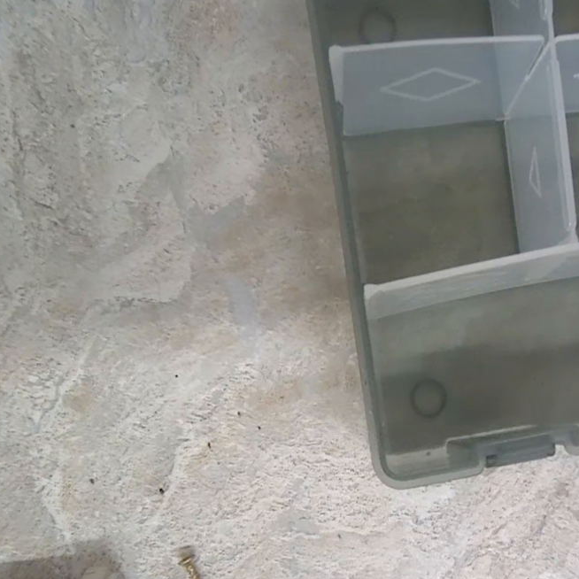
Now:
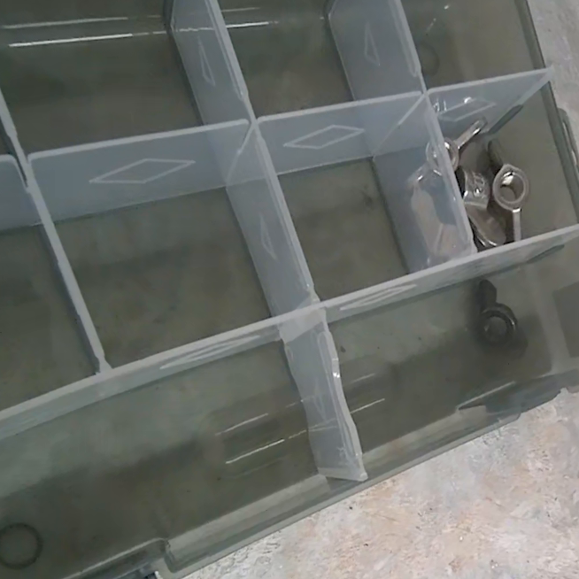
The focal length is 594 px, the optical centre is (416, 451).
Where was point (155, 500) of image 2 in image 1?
[539, 390]
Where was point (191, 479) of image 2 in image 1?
[572, 379]
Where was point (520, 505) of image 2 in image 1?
out of view
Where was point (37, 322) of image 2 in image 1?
[481, 208]
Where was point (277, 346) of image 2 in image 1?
out of view
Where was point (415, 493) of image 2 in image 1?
out of view
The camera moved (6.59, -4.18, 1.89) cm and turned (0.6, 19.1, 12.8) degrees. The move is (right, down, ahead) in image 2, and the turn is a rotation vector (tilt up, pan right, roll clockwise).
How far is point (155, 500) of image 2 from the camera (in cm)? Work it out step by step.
Match in image 1: (539, 390)
Lens distortion: small
With the camera's turn undone = (539, 390) rotated by (-0.6, -19.1, -12.8) degrees = (325, 393)
Disparity in x = 325 - 155 = 170 px
Pixels from centre = 325 - 416 = -91 px
Depth = (focal length * move right - pixels from centre * move ahead) / disparity = (594 * 6.59 - (-91) * 1.89) / 170 = (3914.46 - (-171.99)) / 170 = 4086.45 / 170 = 24.0 cm
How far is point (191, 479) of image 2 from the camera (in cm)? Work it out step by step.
Match in image 1: (572, 379)
Lens distortion: small
With the camera's turn undone = (572, 379) rotated by (-0.6, -19.1, -12.8) degrees = (353, 377)
Disparity in x = 353 - 191 = 162 px
Pixels from centre = 353 - 416 = -63 px
Depth = (focal length * move right - pixels from centre * move ahead) / disparity = (594 * 6.59 - (-63) * 1.89) / 162 = (3914.46 - (-119.07)) / 162 = 4033.53 / 162 = 24.9 cm
